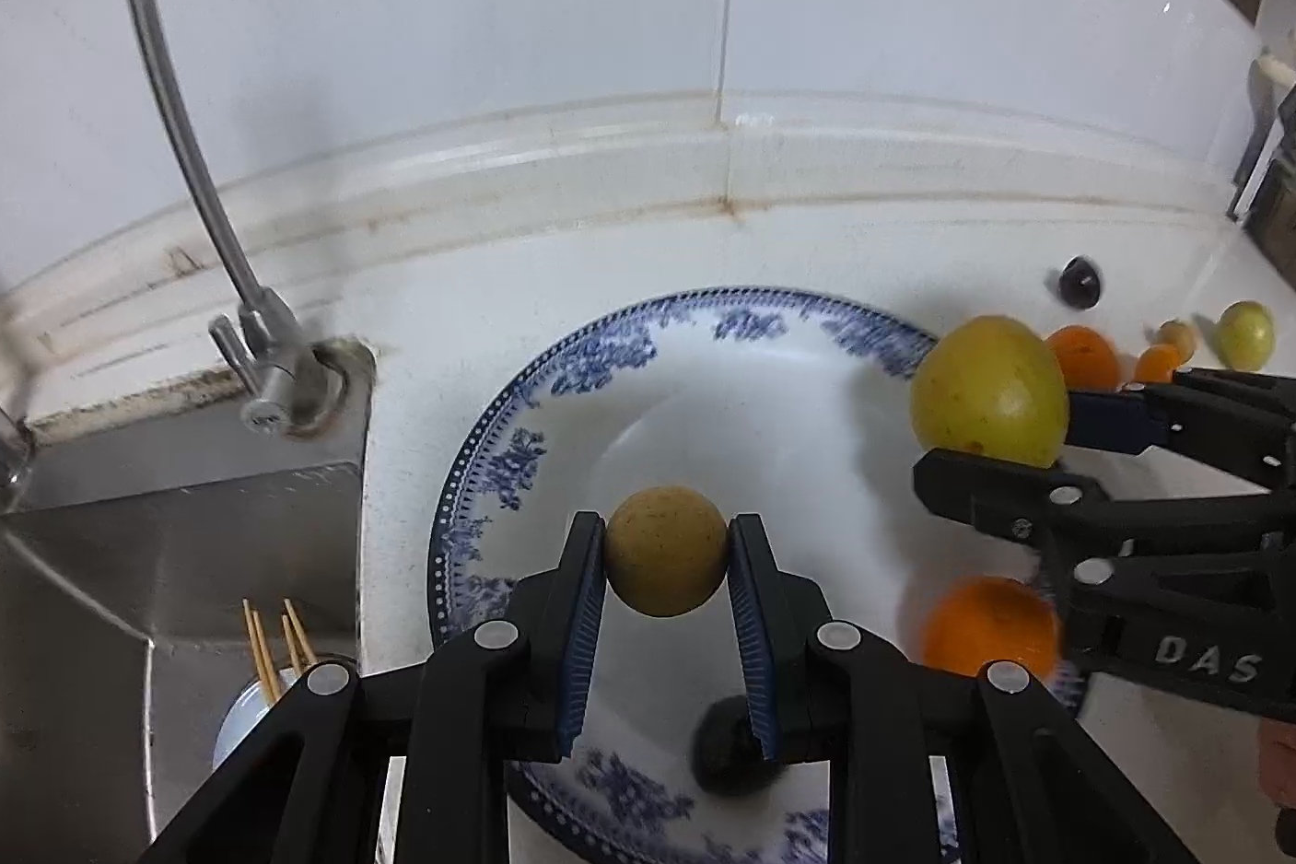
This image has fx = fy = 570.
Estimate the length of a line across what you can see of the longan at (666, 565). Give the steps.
Real size ≈ 2.7 cm
Edges: (666, 485), (666, 618)
Size in the image = 618 - 485 = 133 px
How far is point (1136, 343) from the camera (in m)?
0.246
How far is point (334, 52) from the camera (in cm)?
19.0
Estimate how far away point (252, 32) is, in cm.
16.5
